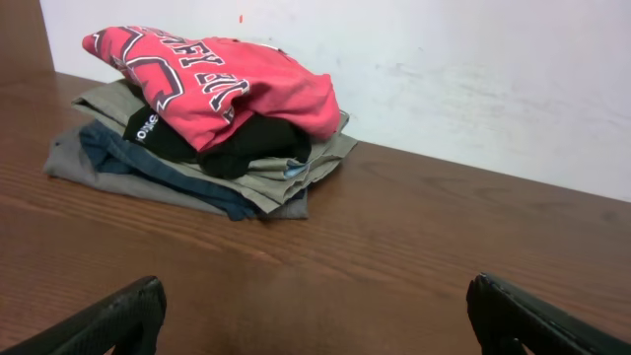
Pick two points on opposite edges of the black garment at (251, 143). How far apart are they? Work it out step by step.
Actual size ≈ 12.8 cm
Endpoints: (197, 156), (305, 132)
Apparent size = √((305 - 197)² + (156 - 132)²) = 111 px
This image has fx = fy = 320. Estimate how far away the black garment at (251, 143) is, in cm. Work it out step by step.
Depth = focal length · actual size / apparent size = 320 · 12.8 / 111 = 36.9 cm
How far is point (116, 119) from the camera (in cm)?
35.9
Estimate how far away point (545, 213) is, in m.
0.520
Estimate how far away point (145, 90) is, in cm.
32.0
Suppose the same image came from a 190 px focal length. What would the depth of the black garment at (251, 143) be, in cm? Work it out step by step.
Depth = focal length · actual size / apparent size = 190 · 12.8 / 111 = 21.9 cm
